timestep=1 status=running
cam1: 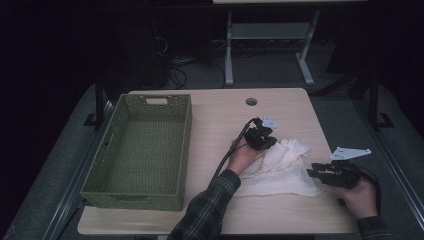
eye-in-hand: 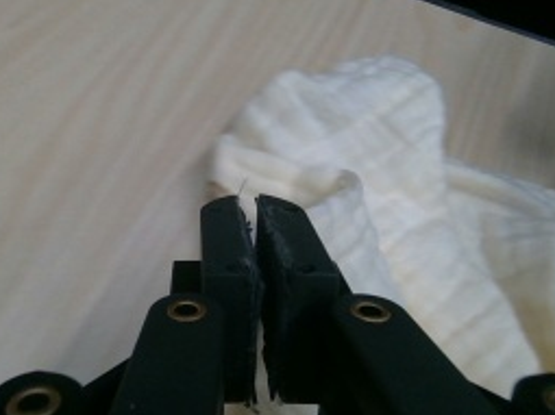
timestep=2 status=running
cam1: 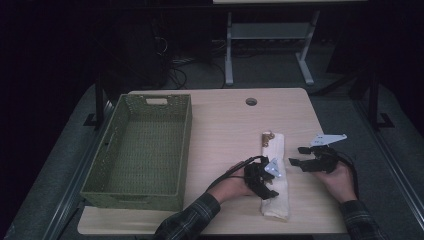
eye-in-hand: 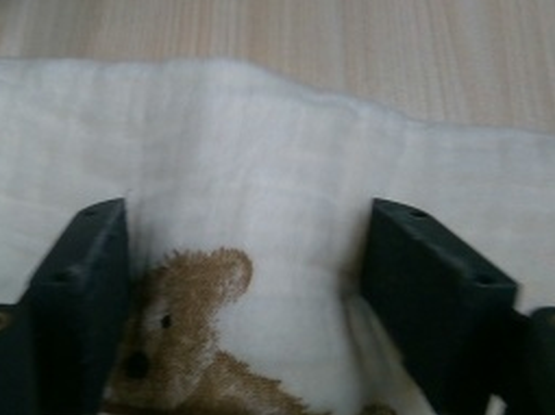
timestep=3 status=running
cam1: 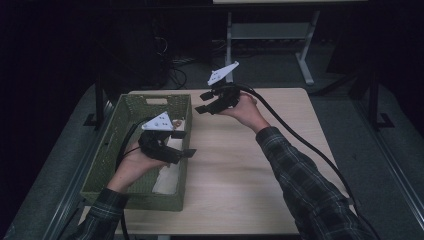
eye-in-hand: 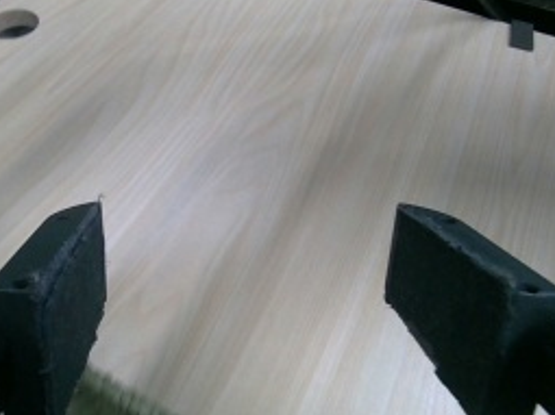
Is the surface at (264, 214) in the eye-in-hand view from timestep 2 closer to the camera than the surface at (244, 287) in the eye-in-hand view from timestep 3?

yep

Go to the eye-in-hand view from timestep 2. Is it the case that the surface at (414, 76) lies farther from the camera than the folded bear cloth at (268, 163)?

yep

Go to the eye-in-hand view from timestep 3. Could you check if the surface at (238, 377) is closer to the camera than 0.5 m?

yep

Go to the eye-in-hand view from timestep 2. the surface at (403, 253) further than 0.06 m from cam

yep

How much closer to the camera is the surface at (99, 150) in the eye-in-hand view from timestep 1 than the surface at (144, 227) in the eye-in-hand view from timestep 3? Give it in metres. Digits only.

0.128

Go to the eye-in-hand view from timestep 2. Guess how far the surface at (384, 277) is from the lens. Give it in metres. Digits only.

0.091

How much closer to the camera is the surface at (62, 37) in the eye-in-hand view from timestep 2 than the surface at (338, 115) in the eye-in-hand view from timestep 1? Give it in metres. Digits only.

0.042

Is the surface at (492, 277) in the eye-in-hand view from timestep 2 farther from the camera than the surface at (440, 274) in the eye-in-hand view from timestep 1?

nope

